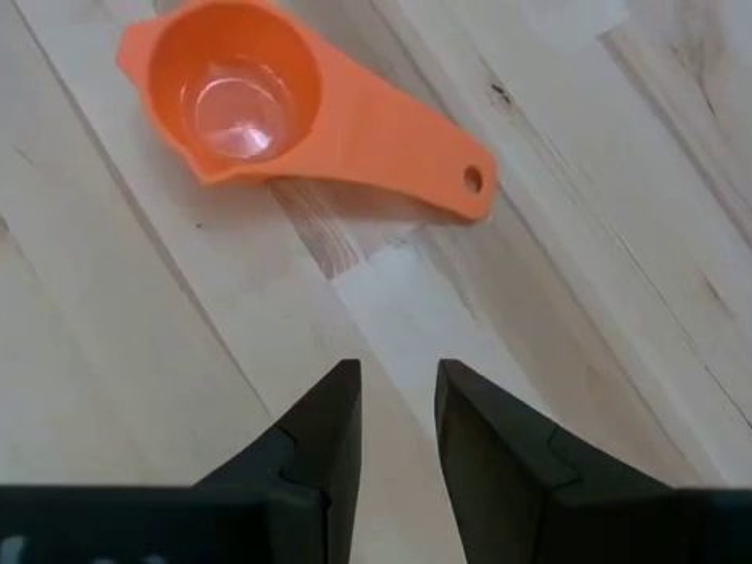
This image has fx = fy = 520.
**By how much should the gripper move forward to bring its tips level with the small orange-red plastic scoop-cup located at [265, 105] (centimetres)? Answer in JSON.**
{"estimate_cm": 11.0}

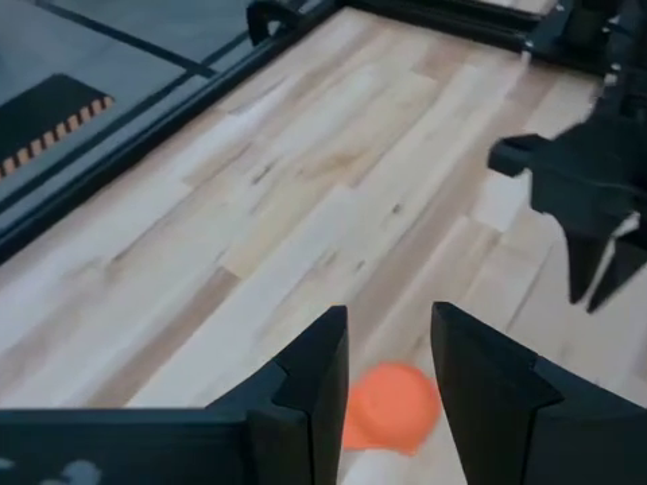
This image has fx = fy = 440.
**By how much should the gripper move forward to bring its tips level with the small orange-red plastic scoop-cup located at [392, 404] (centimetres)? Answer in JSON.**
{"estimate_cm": 16.1}

